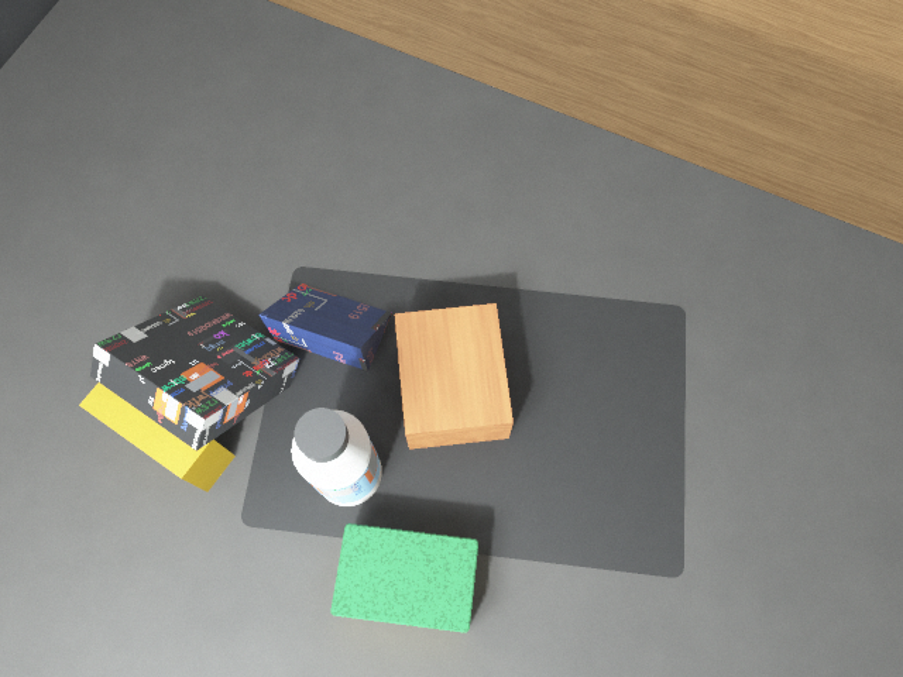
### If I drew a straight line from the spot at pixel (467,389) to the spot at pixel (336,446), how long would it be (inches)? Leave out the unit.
4.8

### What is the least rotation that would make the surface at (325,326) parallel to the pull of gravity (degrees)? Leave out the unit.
45

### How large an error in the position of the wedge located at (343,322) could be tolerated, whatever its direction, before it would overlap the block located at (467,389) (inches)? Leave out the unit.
0.5

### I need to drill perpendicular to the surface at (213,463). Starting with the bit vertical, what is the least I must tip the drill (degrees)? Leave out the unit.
90

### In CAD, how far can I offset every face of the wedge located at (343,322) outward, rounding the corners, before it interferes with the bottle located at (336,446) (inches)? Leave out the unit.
2.2

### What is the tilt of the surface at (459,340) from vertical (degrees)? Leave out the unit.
90

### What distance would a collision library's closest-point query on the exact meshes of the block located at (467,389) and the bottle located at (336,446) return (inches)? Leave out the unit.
0.9

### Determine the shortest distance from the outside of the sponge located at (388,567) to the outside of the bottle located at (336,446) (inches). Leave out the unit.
0.7

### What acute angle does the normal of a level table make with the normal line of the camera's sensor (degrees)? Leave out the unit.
21

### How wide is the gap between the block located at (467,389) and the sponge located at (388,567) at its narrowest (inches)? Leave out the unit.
2.4

